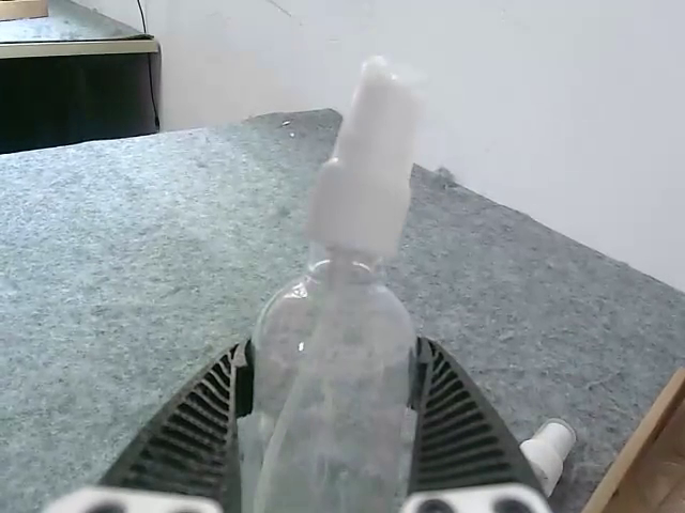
Camera distance of the spot at pixel (x=189, y=440)? Answer: 9.4 cm
Camera distance of the spot at pixel (x=343, y=481)? Answer: 12.2 cm
At what distance from the camera does the spot at pixel (x=569, y=485) appear? Answer: 23.8 cm
Could you estimate how far the spot at pixel (x=47, y=175) is from the camera? Answer: 41.9 cm
Looking at this photo, is the spot at pixel (x=81, y=232) or the spot at pixel (x=450, y=446) farther from where the picture was taken? Answer: The spot at pixel (x=81, y=232)
So is the spot at pixel (x=219, y=442) further from the camera than 4 cm, would you say? (yes/no) Answer: Yes
What's the 3D distance the spot at pixel (x=81, y=232) to the spot at pixel (x=569, y=485)? Answer: 35.4 cm
